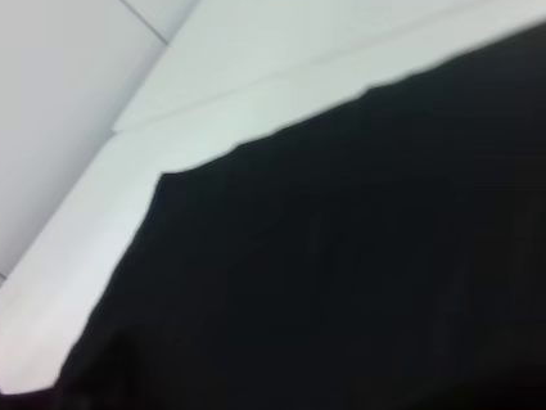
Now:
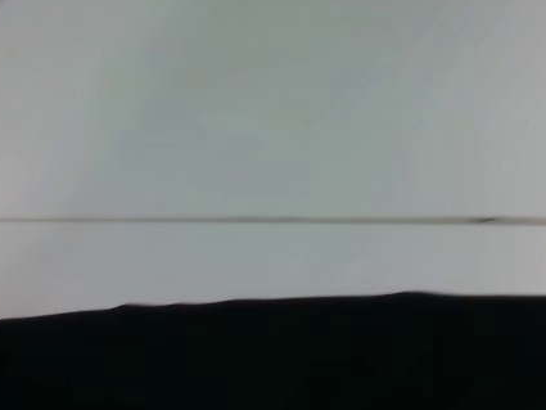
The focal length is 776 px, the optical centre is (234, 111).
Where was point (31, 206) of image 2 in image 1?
[287, 65]
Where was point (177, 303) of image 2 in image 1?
[409, 76]
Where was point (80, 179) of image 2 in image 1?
[321, 37]
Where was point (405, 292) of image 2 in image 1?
out of view
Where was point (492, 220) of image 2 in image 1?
out of view
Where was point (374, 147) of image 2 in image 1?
out of view
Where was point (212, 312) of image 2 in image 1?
[437, 70]
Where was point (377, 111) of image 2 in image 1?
out of view
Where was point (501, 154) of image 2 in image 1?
out of view
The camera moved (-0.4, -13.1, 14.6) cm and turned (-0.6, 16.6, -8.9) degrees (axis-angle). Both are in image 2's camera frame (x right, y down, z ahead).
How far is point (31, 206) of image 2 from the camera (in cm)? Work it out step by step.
Same point in image 1: (287, 65)
Lens distortion: small
With the camera's turn undone = (287, 65) rotated by (0.6, -16.6, 8.9) degrees = (68, 47)
Disparity in y = 47 - 206 = -159 px
Pixels from centre = 47 - 111 = -64 px
Depth = (focal length · move down - pixels from centre · move ahead) / disparity = (776 · (-13.1) - (-64) · 14.6) / (-159) = (-10165.6 - (-934.4)) / (-159) = -9231.2 / (-159) = 58.1 cm
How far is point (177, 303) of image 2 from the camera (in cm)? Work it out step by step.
Same point in image 1: (409, 76)
Lens distortion: small
With the camera's turn undone = (409, 76) rotated by (0.6, -16.6, 8.9) degrees = (186, 78)
Disparity in y = 78 - 303 = -225 px
Pixels from centre = 78 - 111 = -33 px
Depth = (focal length · move down - pixels from centre · move ahead) / disparity = (776 · (-13.1) - (-33) · 14.6) / (-225) = (-10165.6 - (-481.8)) / (-225) = -9683.8 / (-225) = 43.0 cm
